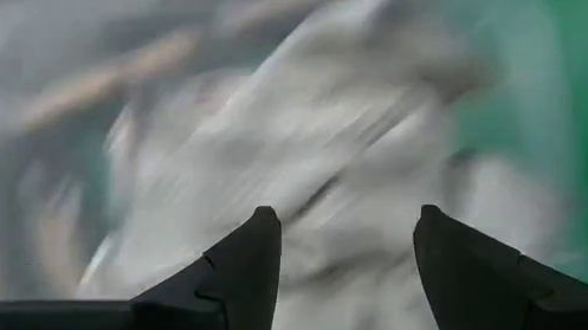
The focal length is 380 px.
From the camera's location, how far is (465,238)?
0.08 metres

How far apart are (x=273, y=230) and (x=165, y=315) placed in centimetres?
4.9

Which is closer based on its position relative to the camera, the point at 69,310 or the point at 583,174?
the point at 69,310

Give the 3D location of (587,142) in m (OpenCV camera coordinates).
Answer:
(0.249, -0.019, 0.311)

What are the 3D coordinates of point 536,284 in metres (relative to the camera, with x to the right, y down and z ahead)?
(0.040, 0.020, 0.061)

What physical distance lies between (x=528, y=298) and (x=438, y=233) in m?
0.03

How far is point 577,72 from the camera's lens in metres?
0.32

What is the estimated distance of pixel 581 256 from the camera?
0.978 feet

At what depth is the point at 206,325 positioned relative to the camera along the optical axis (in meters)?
0.05

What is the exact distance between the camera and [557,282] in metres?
0.06

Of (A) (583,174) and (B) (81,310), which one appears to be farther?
(A) (583,174)

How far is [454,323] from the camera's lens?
0.263 ft

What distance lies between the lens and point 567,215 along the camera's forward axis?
303 mm

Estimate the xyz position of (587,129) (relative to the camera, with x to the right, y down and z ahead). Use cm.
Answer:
(25.1, -3.0, 31.2)

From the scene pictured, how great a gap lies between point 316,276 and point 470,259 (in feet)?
0.80

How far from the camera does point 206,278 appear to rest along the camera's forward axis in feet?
0.22

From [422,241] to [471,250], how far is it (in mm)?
22

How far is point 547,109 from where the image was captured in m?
0.32

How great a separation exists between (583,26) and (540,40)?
0.140 feet
